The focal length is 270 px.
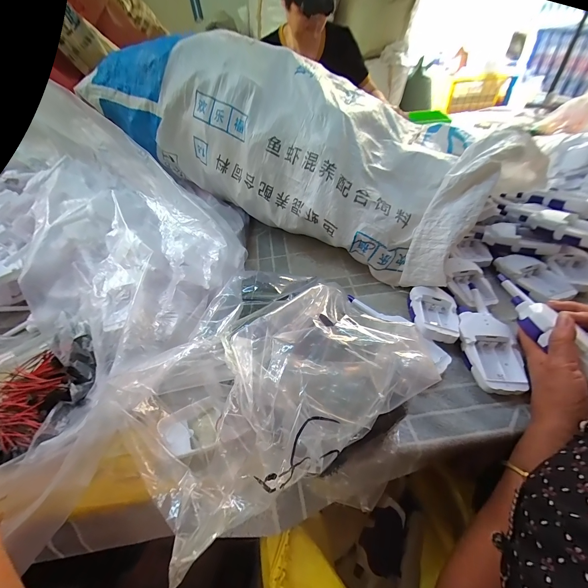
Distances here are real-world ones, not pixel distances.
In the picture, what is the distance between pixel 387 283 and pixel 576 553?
1.173 feet

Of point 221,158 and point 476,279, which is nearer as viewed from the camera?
point 476,279

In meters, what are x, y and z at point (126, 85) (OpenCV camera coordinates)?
(-0.297, -0.371, 0.487)

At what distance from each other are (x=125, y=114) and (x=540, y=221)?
73.3 cm

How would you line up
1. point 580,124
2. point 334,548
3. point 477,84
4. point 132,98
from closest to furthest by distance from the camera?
point 334,548 < point 132,98 < point 580,124 < point 477,84

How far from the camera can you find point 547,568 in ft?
0.567

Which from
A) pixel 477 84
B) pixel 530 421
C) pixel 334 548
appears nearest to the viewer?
pixel 530 421

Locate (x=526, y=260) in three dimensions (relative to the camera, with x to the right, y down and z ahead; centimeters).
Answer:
(36.9, -5.4, 43.5)

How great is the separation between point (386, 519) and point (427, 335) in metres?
0.329

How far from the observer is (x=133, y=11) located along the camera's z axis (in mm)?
678

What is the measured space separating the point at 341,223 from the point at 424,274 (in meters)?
0.149

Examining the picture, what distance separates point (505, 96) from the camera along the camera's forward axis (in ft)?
4.658

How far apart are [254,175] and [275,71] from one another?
17.1 centimetres

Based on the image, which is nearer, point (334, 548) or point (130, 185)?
point (334, 548)

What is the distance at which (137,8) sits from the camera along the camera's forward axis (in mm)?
680

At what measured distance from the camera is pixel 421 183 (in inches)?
17.44

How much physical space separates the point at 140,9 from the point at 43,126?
0.430 meters

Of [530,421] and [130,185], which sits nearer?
[530,421]

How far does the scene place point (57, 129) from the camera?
52.5 cm

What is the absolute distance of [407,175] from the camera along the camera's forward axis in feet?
1.464

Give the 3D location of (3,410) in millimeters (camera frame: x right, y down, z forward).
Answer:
(-370, 149, 349)

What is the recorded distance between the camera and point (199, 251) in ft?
1.403

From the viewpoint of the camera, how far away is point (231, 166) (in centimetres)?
51.0
